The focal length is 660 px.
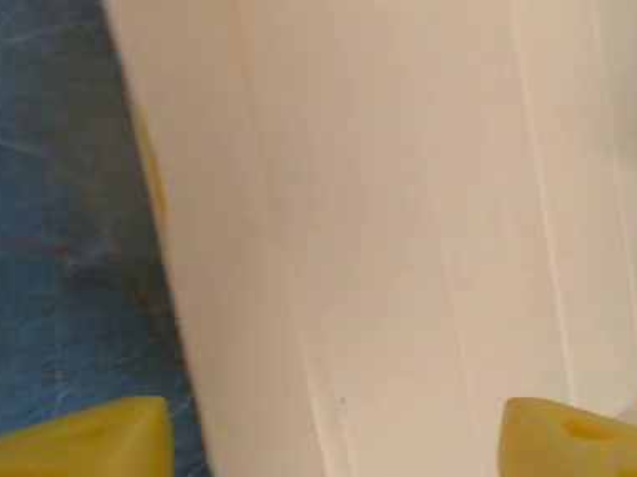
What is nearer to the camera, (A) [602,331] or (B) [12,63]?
(B) [12,63]

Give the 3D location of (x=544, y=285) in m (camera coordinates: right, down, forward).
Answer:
(0.068, 0.014, 0.198)

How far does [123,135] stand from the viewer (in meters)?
0.13

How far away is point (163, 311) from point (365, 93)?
70mm

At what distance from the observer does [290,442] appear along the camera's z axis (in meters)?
0.15

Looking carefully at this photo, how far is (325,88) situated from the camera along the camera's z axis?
0.494 ft

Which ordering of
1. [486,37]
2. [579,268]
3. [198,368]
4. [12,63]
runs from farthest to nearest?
[579,268]
[486,37]
[198,368]
[12,63]

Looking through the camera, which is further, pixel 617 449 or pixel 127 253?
pixel 127 253

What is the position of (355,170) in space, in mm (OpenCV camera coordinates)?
(9, -17, 157)

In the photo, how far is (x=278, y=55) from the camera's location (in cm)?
14.3

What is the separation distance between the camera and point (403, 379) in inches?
6.58

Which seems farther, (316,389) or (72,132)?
(316,389)

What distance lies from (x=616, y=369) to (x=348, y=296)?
0.12 metres

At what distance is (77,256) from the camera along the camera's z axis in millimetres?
123

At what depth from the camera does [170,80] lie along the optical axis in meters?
0.13

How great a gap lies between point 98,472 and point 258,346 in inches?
2.84

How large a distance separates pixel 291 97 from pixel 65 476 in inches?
3.78

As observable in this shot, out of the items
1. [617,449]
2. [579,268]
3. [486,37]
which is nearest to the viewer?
[617,449]

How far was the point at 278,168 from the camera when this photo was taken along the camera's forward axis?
144 mm

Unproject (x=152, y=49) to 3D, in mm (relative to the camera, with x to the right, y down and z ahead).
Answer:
(-33, -37, 126)

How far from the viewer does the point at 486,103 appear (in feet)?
0.60

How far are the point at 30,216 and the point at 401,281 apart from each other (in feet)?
0.29
